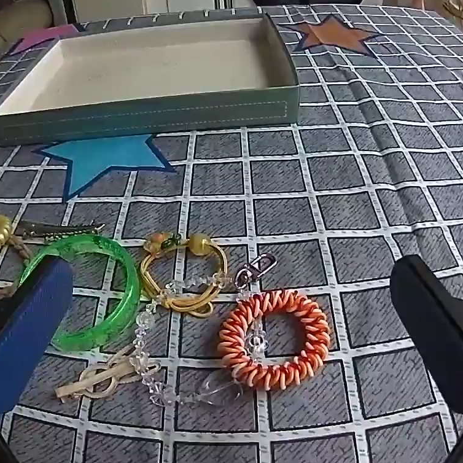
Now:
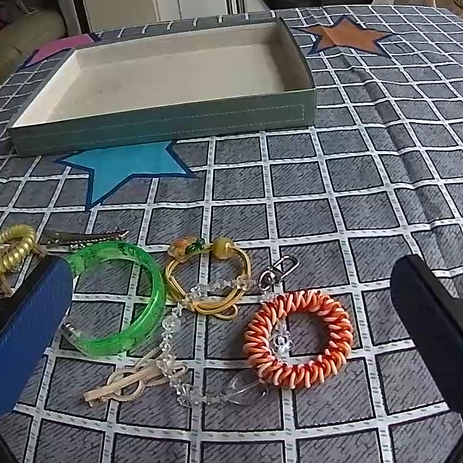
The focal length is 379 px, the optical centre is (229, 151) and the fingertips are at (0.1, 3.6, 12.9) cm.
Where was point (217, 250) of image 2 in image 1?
[194, 246]
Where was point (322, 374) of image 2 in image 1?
[298, 376]
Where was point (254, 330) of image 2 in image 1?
[229, 329]
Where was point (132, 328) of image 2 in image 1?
[105, 323]
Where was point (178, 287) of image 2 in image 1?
[153, 283]
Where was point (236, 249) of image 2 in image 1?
[212, 246]
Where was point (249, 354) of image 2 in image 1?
[224, 353]
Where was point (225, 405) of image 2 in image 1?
[199, 405]
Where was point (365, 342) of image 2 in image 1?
[343, 345]
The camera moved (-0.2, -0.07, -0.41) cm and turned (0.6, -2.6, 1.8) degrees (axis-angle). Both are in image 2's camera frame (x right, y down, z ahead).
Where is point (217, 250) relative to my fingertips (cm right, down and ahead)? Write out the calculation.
Match in image 1: (194, 246)
Lens distortion: small
With the camera's turn undone = (194, 246) rotated by (-0.6, 2.6, -1.8) degrees = (214, 251)
Disparity in x = 214 - 217 = -3 px, too small to triangulate
Depth ~ 21.9 cm
Right of the camera = (x - centre x) * depth / focal length = (217 - 229) * 21.9 / 379 = -0.7 cm
Down from the camera = (y - centre y) * depth / focal length = (250 - 151) * 21.9 / 379 = 5.7 cm
Offset = (right, down, depth) - fingertips = (-0.7, 5.7, 21.9) - (0.1, 3.6, 12.9) = (-0.8, 2.1, 9.0) cm
Between the fingers? no
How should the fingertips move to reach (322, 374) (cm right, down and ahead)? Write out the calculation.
Match in image 1: (298, 376)
Lens distortion: too large to triangulate
Depth ~ 14.8 cm
Right of the camera ~ 4.3 cm
Down from the camera ~ 10.2 cm
Offset = (right, down, depth) - fingertips = (4.3, 10.2, 14.8) - (0.1, 3.6, 12.9) = (4.2, 6.6, 1.9) cm
Between the fingers? no
